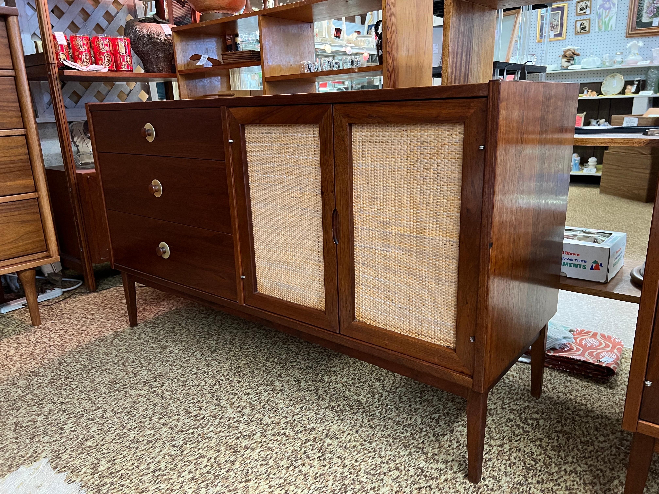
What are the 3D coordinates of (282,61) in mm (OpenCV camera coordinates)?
(-183, -718, 1915)

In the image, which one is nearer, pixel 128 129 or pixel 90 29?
pixel 128 129

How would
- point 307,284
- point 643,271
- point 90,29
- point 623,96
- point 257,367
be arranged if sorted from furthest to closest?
point 623,96 > point 90,29 > point 257,367 > point 307,284 > point 643,271

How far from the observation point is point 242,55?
6.59 ft

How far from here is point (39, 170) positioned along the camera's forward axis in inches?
71.4

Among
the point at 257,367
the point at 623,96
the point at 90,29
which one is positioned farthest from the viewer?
the point at 623,96

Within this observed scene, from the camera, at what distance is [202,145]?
1.33 metres

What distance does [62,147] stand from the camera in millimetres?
2084

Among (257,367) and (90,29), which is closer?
(257,367)

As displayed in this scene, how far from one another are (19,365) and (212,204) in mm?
884

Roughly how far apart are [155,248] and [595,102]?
4.57 metres

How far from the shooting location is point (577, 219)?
122 inches

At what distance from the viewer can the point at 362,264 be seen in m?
1.12

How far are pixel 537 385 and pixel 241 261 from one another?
34.0 inches

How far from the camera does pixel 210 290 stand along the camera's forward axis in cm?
149

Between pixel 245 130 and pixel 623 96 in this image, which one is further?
pixel 623 96

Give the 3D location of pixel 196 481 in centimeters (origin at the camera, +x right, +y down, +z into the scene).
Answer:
(-29, 51, 108)

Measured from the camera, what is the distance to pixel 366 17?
10.6ft

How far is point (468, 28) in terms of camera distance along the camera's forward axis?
125 centimetres

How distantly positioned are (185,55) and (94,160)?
76 cm

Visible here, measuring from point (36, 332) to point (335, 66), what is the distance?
1.50 metres

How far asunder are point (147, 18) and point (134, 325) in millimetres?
1419

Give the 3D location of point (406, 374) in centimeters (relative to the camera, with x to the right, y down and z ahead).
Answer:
(17, 29, 111)
